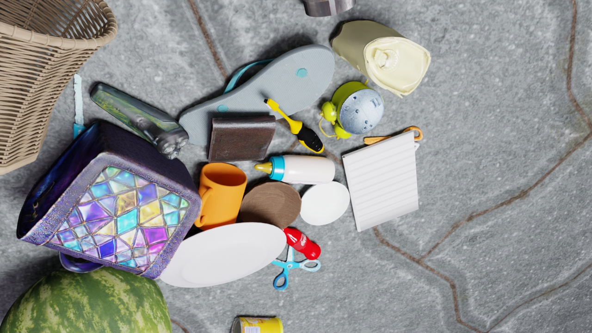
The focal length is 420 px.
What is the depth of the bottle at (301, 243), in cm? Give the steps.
Edge pixels: (283, 229), (319, 255)
Physical size across the view ≈ 9.1 cm
Apparent size = √((319 − 283)² + (255 − 229)²) = 44 px
Distance = focal length × physical size / apparent size = 420 × 9.1 / 44 = 86.9 cm
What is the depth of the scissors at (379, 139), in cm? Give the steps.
Edge pixels: (364, 137), (418, 141)
Physical size across the view ≈ 10.4 cm
Apparent size = √((418 − 364)² + (141 − 137)²) = 54 px
Distance = focal length × physical size / apparent size = 420 × 10.4 / 54 = 80.9 cm
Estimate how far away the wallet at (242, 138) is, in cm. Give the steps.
Edge pixels: (210, 139), (273, 137)
Physical size across the view ≈ 10.1 cm
Apparent size = √((273 − 210)² + (139 − 137)²) = 63 px
Distance = focal length × physical size / apparent size = 420 × 10.1 / 63 = 67.3 cm
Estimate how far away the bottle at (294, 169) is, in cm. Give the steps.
Edge pixels: (254, 167), (335, 171)
Physical size across the view ≈ 14.4 cm
Apparent size = √((335 − 254)² + (171 − 167)²) = 81 px
Distance = focal length × physical size / apparent size = 420 × 14.4 / 81 = 74.7 cm
